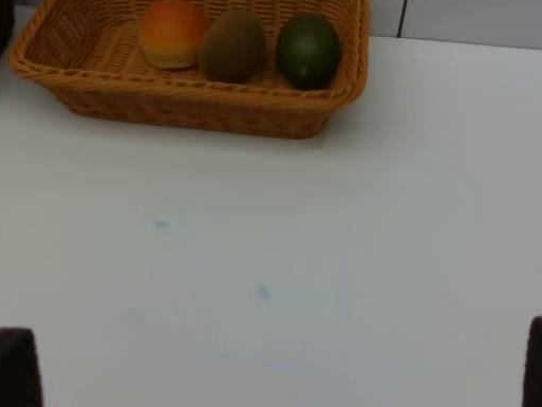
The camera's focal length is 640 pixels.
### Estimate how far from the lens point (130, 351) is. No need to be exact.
43 cm

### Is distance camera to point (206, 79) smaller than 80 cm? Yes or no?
yes

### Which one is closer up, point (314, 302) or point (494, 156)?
point (314, 302)

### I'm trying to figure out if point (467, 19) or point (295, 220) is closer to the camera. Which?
point (295, 220)

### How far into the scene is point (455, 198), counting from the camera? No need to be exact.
53 cm

